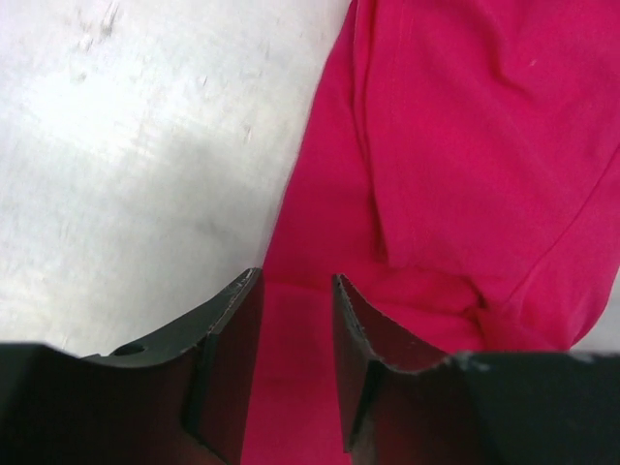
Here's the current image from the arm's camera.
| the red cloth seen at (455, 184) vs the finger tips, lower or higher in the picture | higher |
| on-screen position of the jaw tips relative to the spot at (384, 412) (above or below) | above |
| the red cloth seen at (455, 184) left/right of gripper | right |
